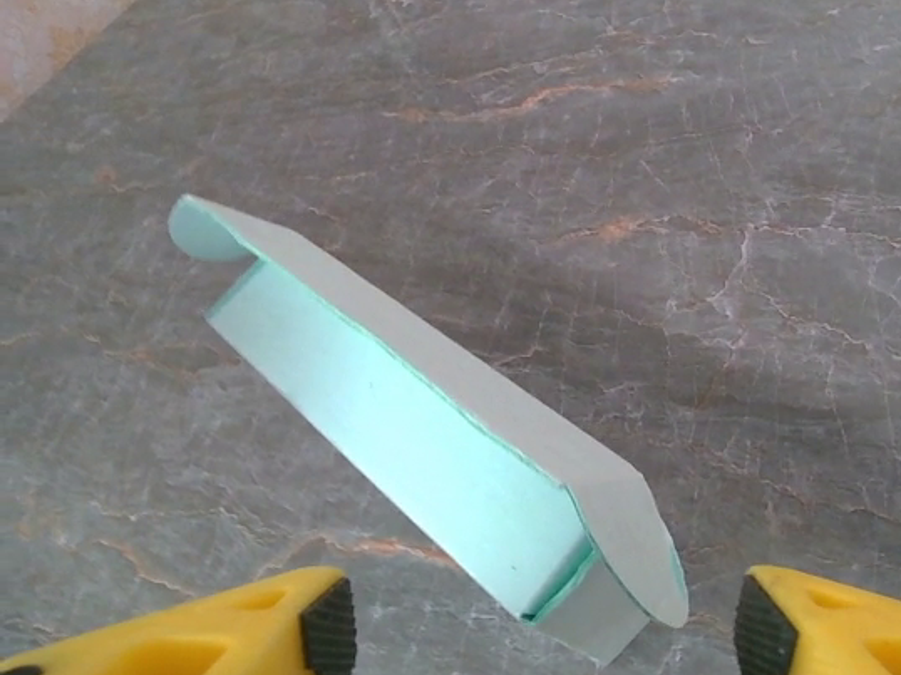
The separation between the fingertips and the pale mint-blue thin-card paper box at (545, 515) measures 58 mm.
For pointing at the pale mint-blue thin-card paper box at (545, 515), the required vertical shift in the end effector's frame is down.
